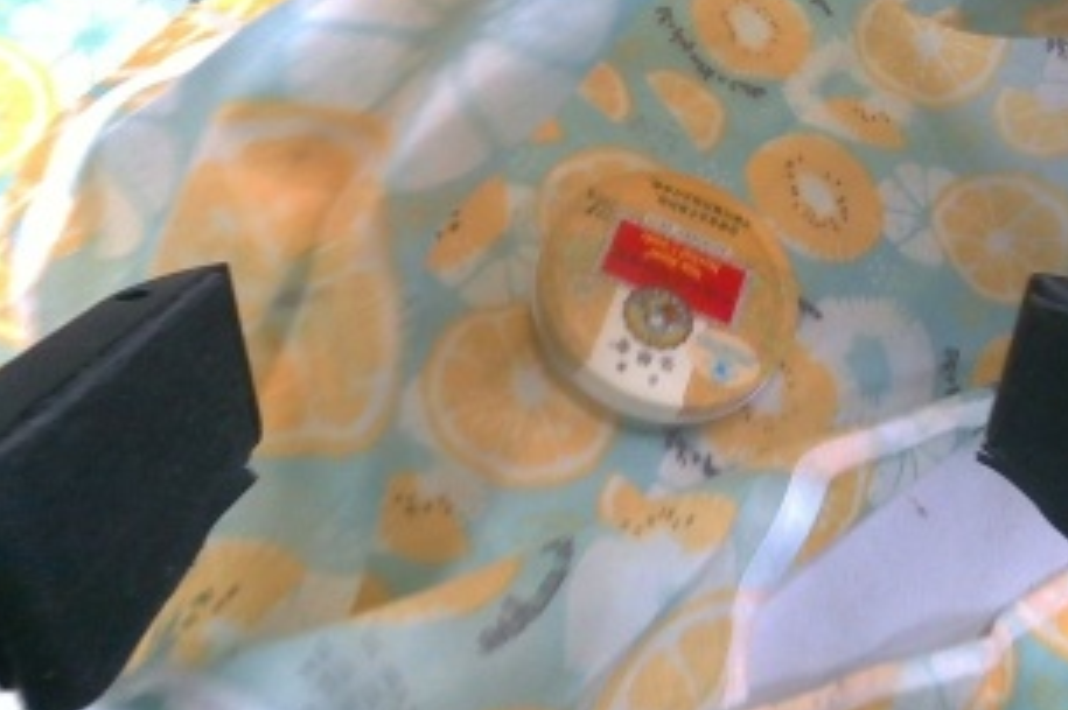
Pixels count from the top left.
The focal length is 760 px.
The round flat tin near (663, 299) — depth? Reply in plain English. The round flat tin near (663, 299) has a depth from the camera of 19.6 centimeters.
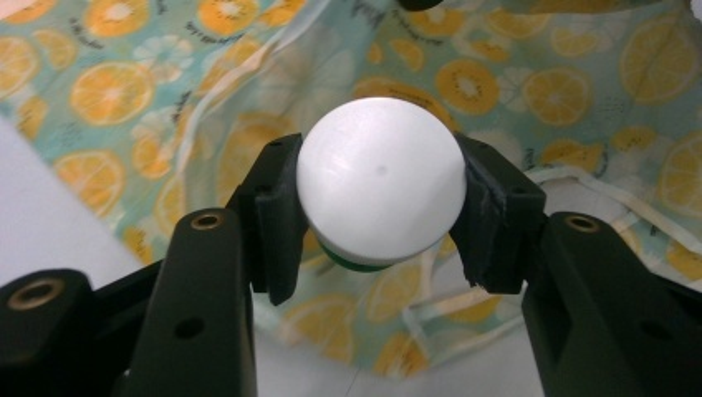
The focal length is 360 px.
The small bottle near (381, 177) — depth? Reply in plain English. The small bottle near (381, 177) has a depth from the camera of 7.7 centimeters.
